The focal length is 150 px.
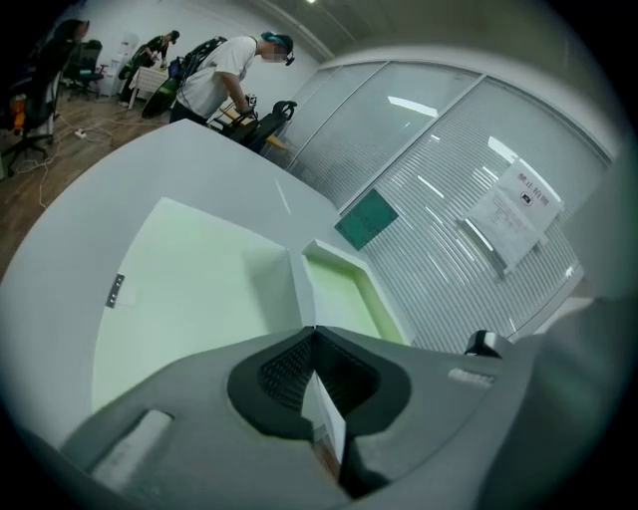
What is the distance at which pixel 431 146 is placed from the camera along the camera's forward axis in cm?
64.9

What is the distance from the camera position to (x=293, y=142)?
1.930 meters

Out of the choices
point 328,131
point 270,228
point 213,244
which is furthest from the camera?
point 328,131

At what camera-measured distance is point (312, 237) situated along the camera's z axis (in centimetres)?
48.9

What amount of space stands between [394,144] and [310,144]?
3.412 feet

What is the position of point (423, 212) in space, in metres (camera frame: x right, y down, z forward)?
(0.542, -0.209, 0.670)

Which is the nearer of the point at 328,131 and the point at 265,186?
the point at 265,186

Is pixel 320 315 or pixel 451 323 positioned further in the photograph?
pixel 451 323

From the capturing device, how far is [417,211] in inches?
27.28

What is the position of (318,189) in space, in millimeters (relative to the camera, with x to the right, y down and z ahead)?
(7, -563, 1277)

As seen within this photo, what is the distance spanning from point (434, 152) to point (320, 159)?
1.005 meters

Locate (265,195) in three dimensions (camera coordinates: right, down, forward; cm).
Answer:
(-16.9, -18.7, 45.8)

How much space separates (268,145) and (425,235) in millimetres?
3128

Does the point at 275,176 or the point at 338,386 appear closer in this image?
the point at 338,386

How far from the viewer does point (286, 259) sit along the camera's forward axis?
0.318 meters

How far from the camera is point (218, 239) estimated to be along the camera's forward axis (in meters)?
0.229

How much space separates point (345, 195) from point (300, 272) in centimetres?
89.5

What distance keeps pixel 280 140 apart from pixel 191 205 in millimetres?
2852

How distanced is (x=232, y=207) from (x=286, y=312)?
0.256 metres

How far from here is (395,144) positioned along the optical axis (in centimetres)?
81.4

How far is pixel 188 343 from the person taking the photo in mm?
115

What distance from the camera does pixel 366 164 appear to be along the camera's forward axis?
96.0 cm

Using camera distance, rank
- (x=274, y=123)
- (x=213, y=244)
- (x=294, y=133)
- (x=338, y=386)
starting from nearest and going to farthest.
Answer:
1. (x=338, y=386)
2. (x=213, y=244)
3. (x=274, y=123)
4. (x=294, y=133)
